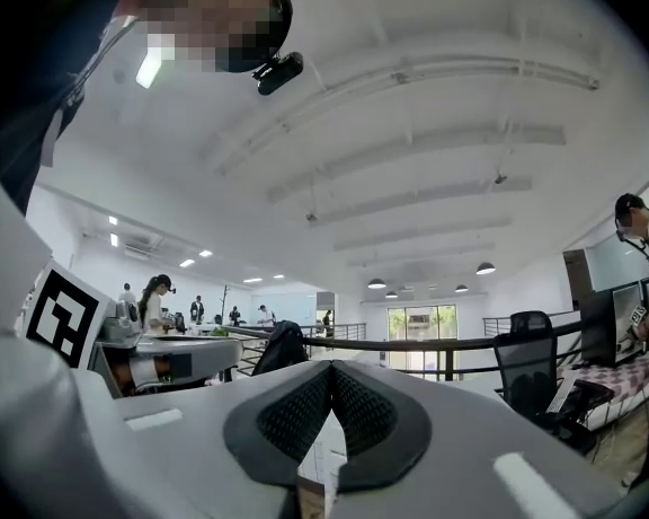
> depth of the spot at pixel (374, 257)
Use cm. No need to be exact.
about 510 cm
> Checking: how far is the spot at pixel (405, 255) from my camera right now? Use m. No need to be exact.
about 4.77 m
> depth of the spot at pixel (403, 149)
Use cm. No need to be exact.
about 208 cm
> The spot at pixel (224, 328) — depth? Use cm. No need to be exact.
about 204 cm
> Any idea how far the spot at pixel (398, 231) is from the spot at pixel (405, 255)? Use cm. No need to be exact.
about 107 cm
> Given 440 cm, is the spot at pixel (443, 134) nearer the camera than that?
yes
